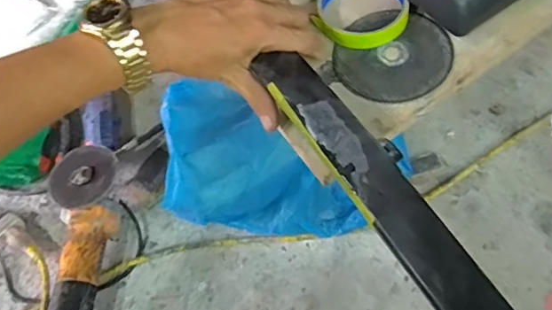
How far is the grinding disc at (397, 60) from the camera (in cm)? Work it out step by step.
Endpoints: (344, 86), (449, 36)
Real size ≈ 10.5 cm
Apparent size = √((449 - 344)² + (86 - 36)²) = 116 px
Focal length ≈ 510 px
Distance from the camera = focal length · real size / apparent size = 510 · 10.5 / 116 = 46.2 cm
